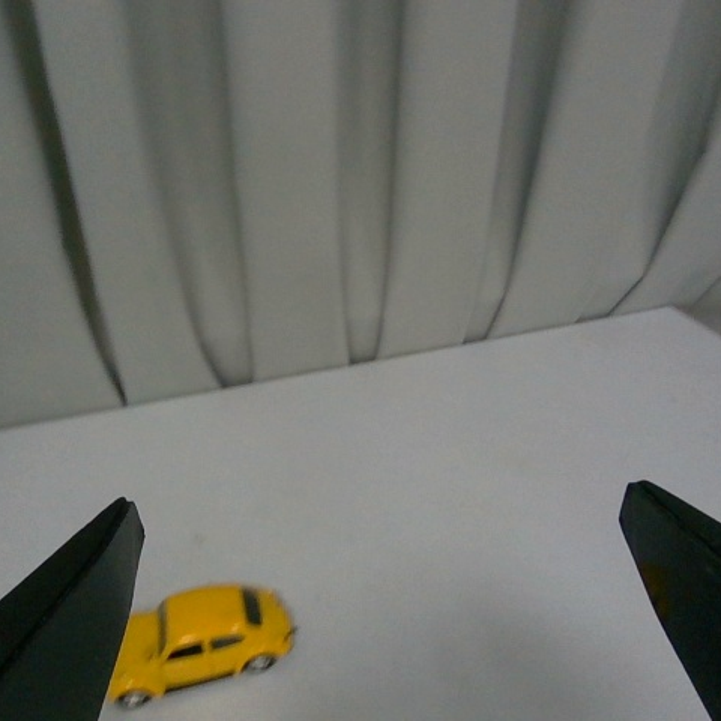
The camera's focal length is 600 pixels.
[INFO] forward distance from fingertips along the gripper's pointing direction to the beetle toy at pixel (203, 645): 0.130 metres.
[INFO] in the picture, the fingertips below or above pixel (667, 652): Above.
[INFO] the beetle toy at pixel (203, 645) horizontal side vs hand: Left.
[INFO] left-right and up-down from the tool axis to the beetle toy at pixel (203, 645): Left 0.065 metres, then down 0.225 metres.
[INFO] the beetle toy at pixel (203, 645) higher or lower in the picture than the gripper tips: Lower.
